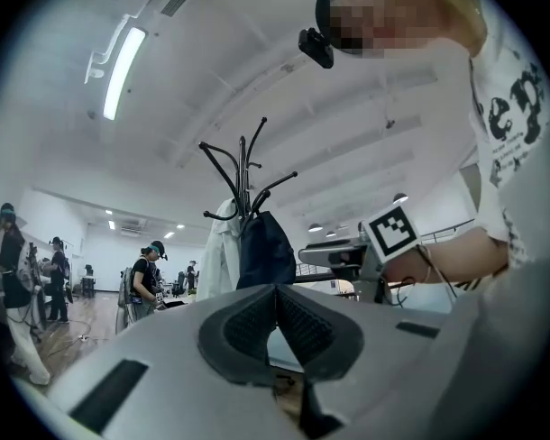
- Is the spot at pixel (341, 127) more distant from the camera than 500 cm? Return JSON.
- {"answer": false}
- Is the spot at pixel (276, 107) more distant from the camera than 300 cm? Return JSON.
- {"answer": false}
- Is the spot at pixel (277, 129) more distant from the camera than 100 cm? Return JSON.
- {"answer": true}
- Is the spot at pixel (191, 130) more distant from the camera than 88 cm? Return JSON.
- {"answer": true}
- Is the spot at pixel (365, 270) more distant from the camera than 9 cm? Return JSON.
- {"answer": true}
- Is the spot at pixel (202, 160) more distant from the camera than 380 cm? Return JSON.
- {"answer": false}
